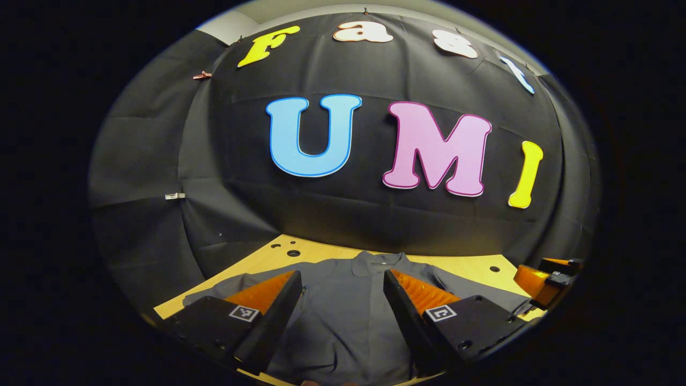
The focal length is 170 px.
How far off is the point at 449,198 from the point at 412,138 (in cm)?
25.8

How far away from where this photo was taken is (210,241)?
2.043ft

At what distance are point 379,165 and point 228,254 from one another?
0.832 metres

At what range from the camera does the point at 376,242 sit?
0.656 m

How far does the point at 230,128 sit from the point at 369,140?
60.6 centimetres

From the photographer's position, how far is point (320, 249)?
670 millimetres

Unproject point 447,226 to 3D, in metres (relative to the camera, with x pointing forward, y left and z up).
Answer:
(0.543, -0.389, -0.123)

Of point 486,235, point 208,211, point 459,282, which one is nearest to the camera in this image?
point 459,282

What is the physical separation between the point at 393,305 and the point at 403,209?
487 mm

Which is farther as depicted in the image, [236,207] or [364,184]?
[236,207]

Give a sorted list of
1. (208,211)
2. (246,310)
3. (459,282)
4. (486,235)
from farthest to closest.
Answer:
(208,211), (486,235), (459,282), (246,310)

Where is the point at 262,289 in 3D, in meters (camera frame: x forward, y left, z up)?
(0.109, 0.064, -0.084)

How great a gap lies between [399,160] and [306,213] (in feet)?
1.368

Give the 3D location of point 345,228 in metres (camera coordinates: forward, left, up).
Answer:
(0.662, -0.013, -0.140)

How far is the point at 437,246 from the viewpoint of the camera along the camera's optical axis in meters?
0.584

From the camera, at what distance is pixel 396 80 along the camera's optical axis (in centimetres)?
40.2

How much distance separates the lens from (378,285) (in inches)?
17.13

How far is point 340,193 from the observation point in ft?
1.952

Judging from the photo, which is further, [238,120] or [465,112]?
[238,120]

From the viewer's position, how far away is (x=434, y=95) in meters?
0.388

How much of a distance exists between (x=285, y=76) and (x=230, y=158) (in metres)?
0.466

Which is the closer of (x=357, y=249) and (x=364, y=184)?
(x=364, y=184)

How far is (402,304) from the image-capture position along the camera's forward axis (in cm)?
9.5
